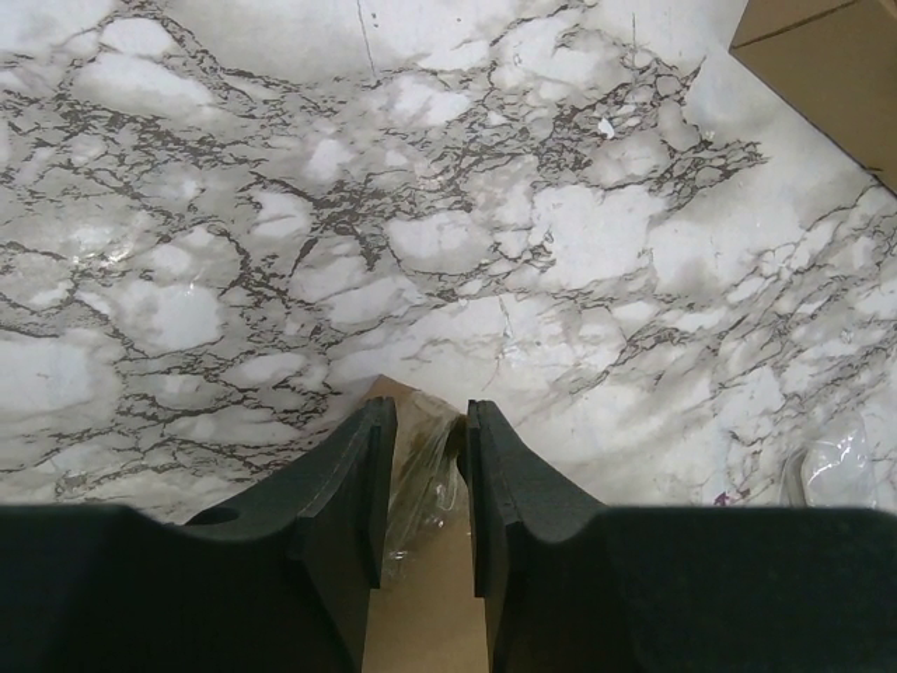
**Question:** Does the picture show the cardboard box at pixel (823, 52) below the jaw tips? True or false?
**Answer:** False.

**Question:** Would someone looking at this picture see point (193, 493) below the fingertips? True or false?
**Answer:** True.

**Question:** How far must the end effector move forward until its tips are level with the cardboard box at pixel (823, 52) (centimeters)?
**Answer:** Roughly 14.2cm ahead of the tips.

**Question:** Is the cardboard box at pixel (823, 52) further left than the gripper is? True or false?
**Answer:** false

